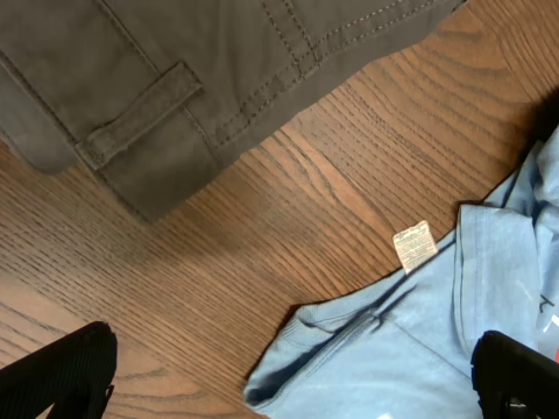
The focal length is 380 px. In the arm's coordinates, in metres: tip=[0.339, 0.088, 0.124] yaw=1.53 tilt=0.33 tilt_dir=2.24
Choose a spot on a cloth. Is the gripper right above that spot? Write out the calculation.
Cloth: pixel (545, 272)
Going straight down, the gripper lands at: (238, 215)
Error right in the image ~ 0.229 m
Error up in the image ~ -0.058 m
Image right, in the arm's axes = (cos(yaw), sin(yaw)) = (cos(1.53), sin(1.53)) = (0.041, 0.999)
Image up, in the arm's axes = (-sin(yaw), cos(yaw)) = (-0.999, 0.041)
Move = error right * image right + error up * image up = 0.229 * (0.041, 0.999) + (-0.058) * (-0.999, 0.041) = (0.067, 0.226) m
Goal = tip + move = (0.339, 0.088) + (0.067, 0.226) = (0.406, 0.314) m
Distance to move = sqrt(0.067**2 + 0.226**2) = 0.236 m
Lined up (within 0.02 m)? 0.236 >= 0.02, so no
